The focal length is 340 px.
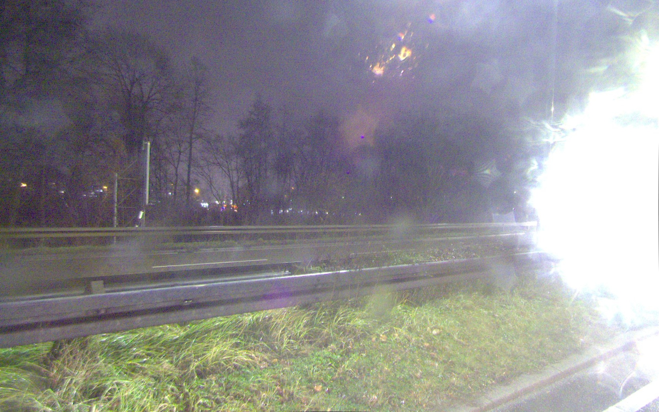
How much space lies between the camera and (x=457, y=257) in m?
4.60

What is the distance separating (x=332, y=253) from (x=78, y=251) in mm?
10182

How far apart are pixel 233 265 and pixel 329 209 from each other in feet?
42.6

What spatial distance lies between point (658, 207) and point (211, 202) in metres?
101

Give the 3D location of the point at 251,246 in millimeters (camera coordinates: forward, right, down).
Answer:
(13217, -3158, 1440)

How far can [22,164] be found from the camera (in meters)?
16.4

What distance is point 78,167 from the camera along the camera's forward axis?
1371 centimetres

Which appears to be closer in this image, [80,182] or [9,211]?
[80,182]

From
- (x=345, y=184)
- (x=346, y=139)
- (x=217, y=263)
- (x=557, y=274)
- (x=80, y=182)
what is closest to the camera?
(x=557, y=274)

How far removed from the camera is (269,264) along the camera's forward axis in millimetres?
8427

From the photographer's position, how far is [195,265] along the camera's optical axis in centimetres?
816

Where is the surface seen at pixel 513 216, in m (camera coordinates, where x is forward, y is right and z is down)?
(30.94, 16.64, 0.67)

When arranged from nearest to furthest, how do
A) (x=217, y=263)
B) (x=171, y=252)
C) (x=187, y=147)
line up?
(x=217, y=263) → (x=171, y=252) → (x=187, y=147)

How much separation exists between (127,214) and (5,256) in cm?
373

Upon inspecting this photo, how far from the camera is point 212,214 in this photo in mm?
18159

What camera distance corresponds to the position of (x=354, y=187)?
22.1 metres

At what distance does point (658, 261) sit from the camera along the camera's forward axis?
8391mm

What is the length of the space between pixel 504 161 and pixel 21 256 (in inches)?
1634

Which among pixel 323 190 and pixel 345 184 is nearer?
pixel 323 190

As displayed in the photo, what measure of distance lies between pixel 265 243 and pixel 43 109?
13657 millimetres

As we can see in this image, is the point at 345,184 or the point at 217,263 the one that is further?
the point at 345,184

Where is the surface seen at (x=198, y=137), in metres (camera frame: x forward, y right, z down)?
(42.43, -16.71, -8.60)

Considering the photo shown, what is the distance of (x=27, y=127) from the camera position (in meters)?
16.4
